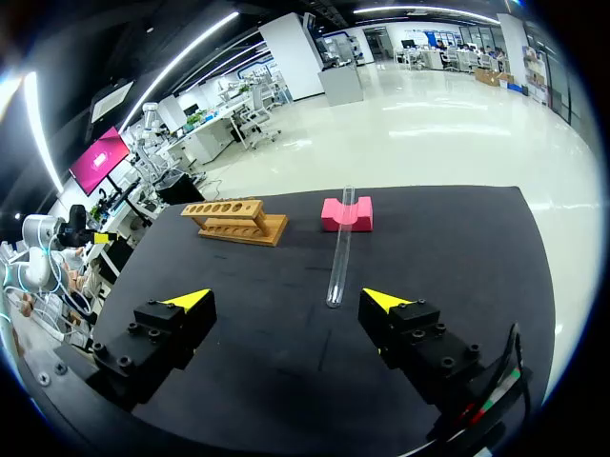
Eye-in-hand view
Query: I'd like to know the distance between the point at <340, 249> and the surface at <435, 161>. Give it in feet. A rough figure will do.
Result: 6 feet or so.
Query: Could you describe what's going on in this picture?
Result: A black tabletop holds a wooden rack with holes and a clear glass tube resting on a pink block, with two dark gripper fingers with yellow tips reaching in from the bottom. Behind it is a bright, open office or lab with a shiny pale floor, desks, chairs and robotic equipment. The view is curved, as if seen through a fisheye lens.
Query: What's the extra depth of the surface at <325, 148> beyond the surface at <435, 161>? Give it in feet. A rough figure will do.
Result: Looks like 3 feet.
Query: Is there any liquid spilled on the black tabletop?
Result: No, there's no spill visible on the tabletop.
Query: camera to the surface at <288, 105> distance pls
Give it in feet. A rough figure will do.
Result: I'd say 15 feet.
